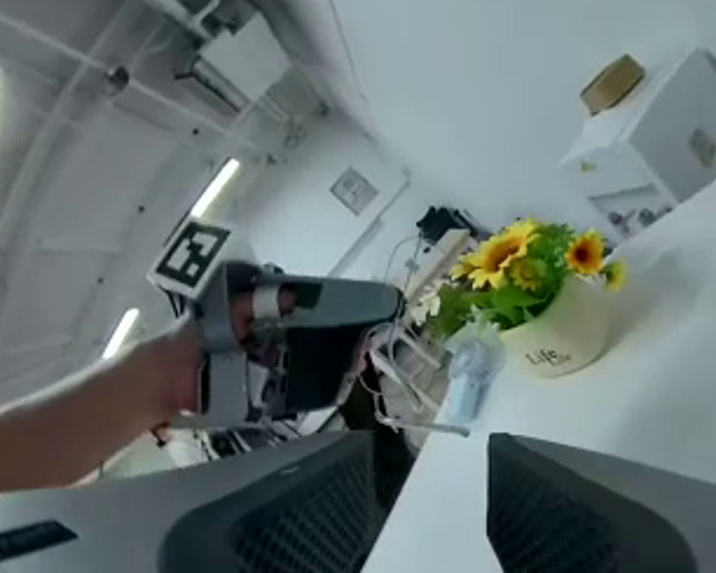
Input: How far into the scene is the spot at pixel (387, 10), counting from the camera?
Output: approximately 129.8cm
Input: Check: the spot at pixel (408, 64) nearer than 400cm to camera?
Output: yes
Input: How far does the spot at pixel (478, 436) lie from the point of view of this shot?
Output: approximately 42.4cm
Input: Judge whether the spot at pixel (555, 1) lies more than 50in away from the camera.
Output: no
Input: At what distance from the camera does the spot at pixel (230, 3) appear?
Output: approximately 215.2cm
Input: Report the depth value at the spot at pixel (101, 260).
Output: approximately 415.7cm
